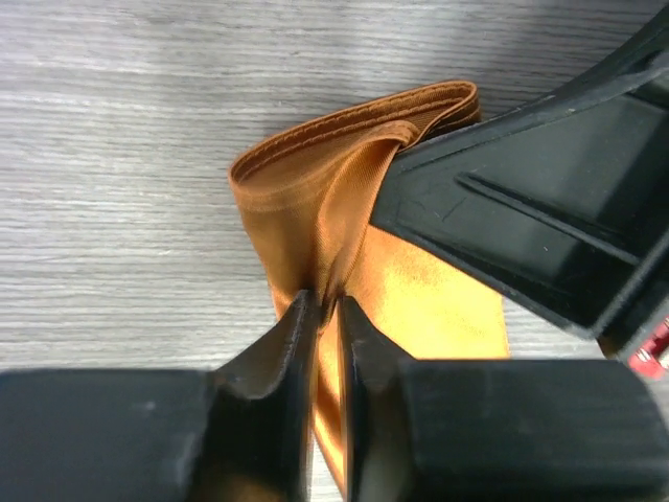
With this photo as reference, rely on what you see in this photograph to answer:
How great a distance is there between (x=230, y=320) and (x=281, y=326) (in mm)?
65

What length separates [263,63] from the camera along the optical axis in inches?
4.97

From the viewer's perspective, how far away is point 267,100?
13.1 centimetres

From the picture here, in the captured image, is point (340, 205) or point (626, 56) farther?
point (340, 205)

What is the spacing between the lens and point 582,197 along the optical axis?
0.104 m

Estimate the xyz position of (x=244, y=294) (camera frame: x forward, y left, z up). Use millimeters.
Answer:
(162, 36, -16)

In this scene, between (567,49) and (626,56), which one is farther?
(567,49)

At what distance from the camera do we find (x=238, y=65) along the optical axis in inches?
4.95

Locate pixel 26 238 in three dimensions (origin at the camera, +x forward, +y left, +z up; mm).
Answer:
(143, 109, 5)

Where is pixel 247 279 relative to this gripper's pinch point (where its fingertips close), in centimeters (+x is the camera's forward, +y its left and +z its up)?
(1.0, 3.1, 0.8)

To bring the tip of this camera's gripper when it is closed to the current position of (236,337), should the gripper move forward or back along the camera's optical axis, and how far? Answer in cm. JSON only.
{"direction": "forward", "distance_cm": 2.2}

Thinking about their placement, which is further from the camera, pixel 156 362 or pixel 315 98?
pixel 156 362

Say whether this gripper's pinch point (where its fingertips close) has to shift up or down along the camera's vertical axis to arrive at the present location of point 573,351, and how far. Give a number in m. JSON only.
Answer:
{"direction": "down", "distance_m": 0.029}

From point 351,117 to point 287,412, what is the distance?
0.097 meters

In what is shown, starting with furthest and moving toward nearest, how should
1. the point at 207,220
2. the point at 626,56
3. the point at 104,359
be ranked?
the point at 104,359
the point at 207,220
the point at 626,56

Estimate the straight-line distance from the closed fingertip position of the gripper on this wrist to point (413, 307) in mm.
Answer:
36

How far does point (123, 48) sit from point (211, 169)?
0.043 metres

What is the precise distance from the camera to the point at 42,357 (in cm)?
16.6

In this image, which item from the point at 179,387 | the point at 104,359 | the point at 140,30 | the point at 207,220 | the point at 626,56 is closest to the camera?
the point at 179,387

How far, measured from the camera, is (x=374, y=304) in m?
0.156

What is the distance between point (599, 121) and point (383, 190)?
0.056 meters

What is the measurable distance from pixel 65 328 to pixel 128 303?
2.8 centimetres

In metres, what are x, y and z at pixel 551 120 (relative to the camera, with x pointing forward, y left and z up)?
(0.099, -0.052, 0.032)

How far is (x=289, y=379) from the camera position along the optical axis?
75mm

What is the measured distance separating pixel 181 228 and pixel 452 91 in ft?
0.342

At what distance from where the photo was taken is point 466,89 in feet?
0.435

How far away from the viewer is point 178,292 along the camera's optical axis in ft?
0.521
